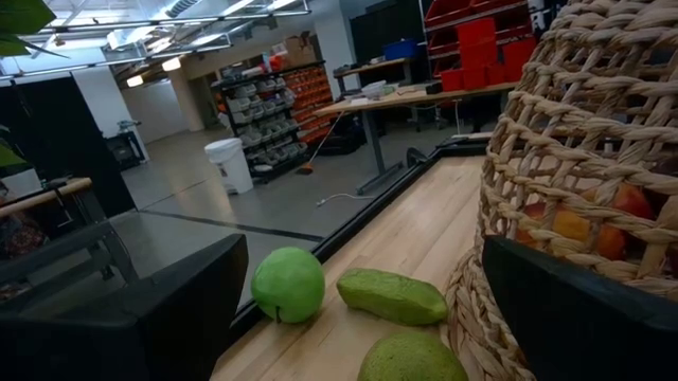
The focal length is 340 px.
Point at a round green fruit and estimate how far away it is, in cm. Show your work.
Position in the image: (288, 280)
Edges: (288, 248), (288, 322)
Size in the image = 322 - 248 = 74 px
True size: about 7.8 cm
Depth = focal length * true size / size in the image = 340 * 7.8 / 74 = 35.8 cm
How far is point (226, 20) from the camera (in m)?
5.605
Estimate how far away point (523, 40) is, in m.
1.962
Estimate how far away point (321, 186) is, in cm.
356.5
